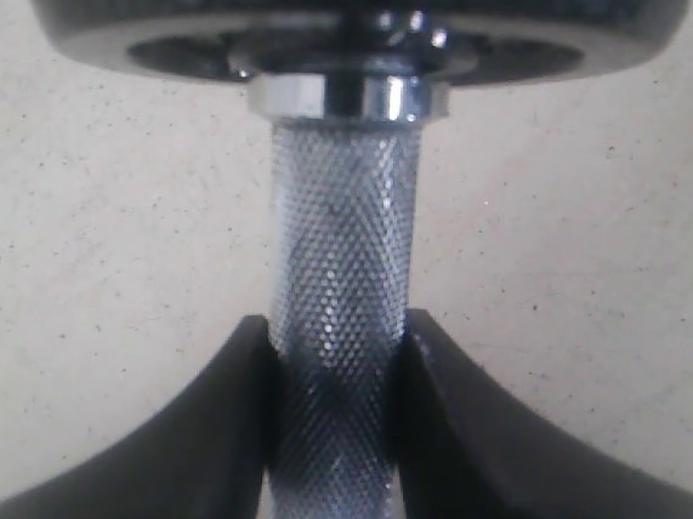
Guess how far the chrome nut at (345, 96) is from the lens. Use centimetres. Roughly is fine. 8 centimetres.
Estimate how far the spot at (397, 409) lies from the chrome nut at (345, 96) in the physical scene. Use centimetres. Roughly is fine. 6 centimetres.
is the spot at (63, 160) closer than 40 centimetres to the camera Yes.
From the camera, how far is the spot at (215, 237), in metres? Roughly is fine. 0.19 metres.
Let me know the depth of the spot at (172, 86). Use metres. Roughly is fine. 0.19 metres.
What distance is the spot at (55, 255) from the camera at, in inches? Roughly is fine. 7 inches.
